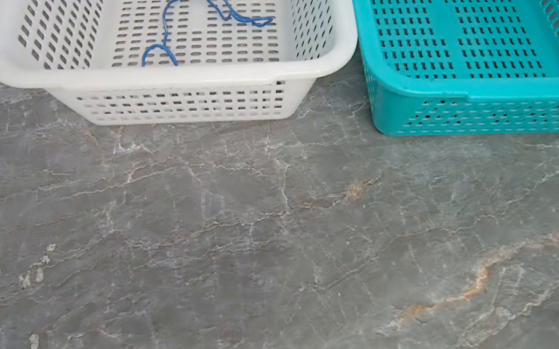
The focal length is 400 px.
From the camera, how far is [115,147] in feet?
1.185

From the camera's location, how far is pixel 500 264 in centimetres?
32.9

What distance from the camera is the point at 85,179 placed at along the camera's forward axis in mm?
346

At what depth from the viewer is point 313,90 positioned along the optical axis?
39.8 cm

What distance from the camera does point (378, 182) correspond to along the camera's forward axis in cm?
35.6

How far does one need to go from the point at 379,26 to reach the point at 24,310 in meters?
0.409

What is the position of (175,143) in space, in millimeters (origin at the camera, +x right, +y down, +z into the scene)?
(-96, -27, 365)

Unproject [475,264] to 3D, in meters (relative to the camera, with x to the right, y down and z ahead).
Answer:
(0.152, 0.065, 0.327)

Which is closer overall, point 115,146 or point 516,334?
point 516,334

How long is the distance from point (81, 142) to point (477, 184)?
1.161 ft

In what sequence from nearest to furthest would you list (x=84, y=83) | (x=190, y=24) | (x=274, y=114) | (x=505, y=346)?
(x=84, y=83) < (x=505, y=346) < (x=274, y=114) < (x=190, y=24)

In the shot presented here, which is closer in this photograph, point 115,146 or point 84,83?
point 84,83

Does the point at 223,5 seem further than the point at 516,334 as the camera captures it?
Yes

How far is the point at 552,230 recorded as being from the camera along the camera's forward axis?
34.4 cm

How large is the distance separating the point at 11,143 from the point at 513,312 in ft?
1.440

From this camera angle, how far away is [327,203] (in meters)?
0.346

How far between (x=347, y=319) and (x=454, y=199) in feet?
0.443

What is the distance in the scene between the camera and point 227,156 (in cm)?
36.1

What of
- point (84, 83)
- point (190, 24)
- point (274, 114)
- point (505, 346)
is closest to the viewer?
point (84, 83)

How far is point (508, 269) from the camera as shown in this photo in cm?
32.7

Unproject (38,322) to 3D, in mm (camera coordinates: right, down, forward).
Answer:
(-180, 102, 292)

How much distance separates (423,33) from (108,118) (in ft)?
1.083

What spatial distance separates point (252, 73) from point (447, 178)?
0.653ft
